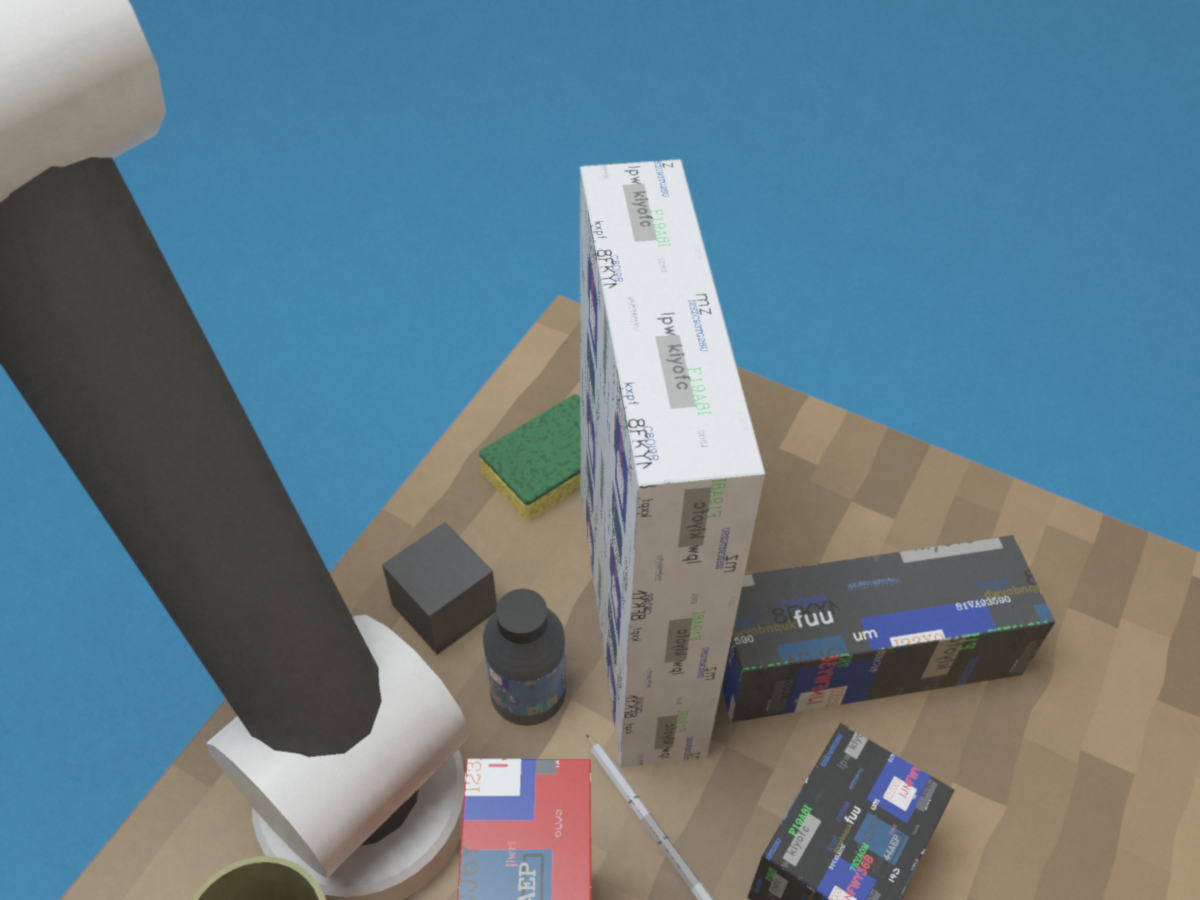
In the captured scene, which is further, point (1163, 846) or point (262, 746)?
point (1163, 846)

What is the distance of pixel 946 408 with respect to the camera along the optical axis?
1.88 metres

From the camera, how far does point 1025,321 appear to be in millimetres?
2006

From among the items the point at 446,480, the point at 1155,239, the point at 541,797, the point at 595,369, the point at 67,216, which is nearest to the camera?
the point at 67,216

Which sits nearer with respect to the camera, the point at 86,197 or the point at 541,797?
the point at 86,197

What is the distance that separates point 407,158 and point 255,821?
1781mm

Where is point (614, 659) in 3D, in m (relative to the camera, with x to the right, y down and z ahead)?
(0.009, 0.125, 0.696)

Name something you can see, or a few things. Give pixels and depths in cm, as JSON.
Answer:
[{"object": "sponge", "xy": [538, 459], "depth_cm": 84.3}]

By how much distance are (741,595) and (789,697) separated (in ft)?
0.24

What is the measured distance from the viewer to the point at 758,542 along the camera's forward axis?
2.730 ft

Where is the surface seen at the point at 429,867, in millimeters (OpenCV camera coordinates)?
(-97, 238, 664)

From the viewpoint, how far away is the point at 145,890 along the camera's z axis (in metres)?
0.68

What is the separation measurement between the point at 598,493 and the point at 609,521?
0.06 m

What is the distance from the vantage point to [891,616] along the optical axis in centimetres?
71.5

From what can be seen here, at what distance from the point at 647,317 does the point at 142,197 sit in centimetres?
189.2

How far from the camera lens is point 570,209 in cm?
217.3

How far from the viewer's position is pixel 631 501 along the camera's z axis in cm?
52.8

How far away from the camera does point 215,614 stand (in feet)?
1.68
